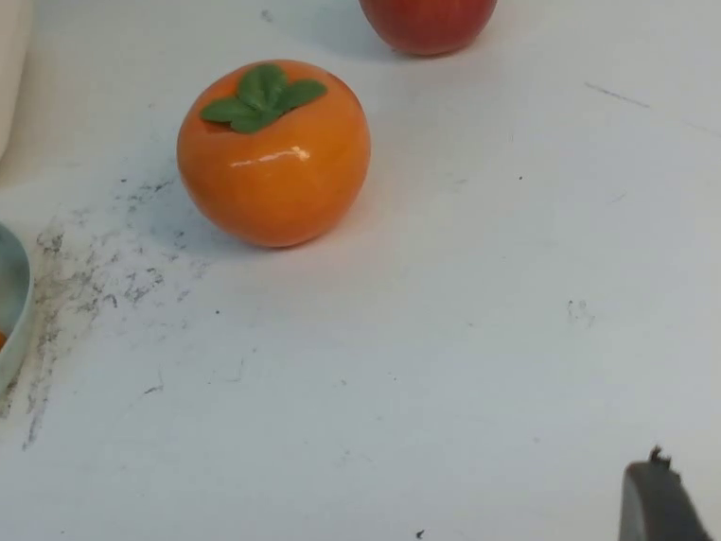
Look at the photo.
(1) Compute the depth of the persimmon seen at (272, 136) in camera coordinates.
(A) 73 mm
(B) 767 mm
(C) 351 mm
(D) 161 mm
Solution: (C) 351 mm
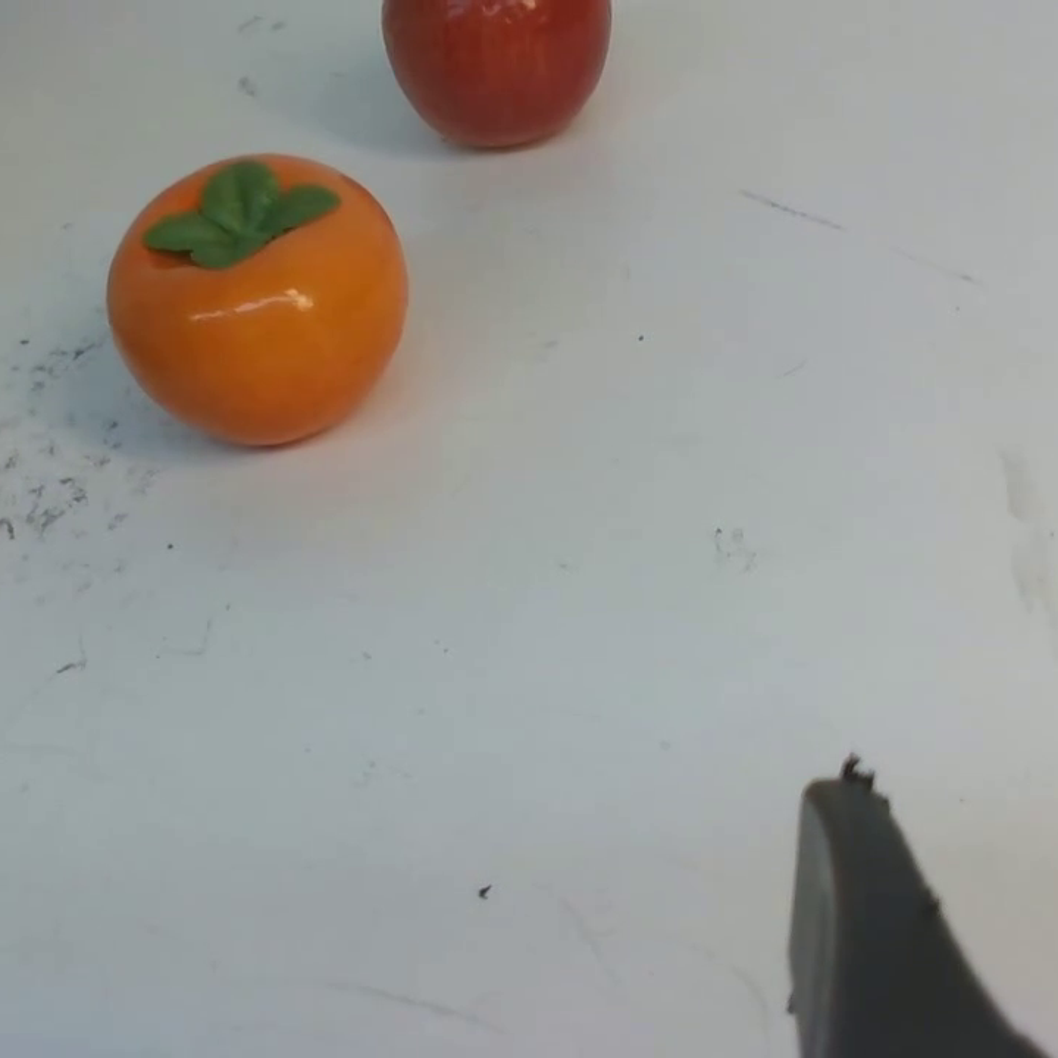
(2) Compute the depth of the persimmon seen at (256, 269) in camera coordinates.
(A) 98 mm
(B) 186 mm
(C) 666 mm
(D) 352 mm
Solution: (D) 352 mm
